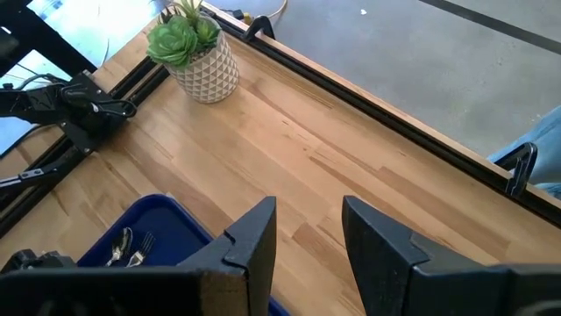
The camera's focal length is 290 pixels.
With the surface at x=348, y=124 as zero, what's the depth of the surface at x=412, y=61?
A) 70.5 cm B) 147.9 cm C) 102.2 cm
Answer: C) 102.2 cm
Distance of the surface at x=166, y=75 from the lens?
A) 33.6 cm B) 68.5 cm
Answer: B) 68.5 cm
Report the depth value at the surface at x=332, y=69.
A) 274.2 cm B) 164.6 cm
Answer: B) 164.6 cm
I'd like the distance from the camera to the surface at x=546, y=112.
A) 135.2 cm B) 424.0 cm C) 239.4 cm
Answer: A) 135.2 cm
How far does the camera sit from the surface at x=23, y=229?
A) 59.3 cm B) 34.3 cm C) 102.3 cm D) 176.5 cm
Answer: A) 59.3 cm
Estimate the camera's range to the surface at x=95, y=154.
A) 63.5 cm B) 42.2 cm
Answer: A) 63.5 cm
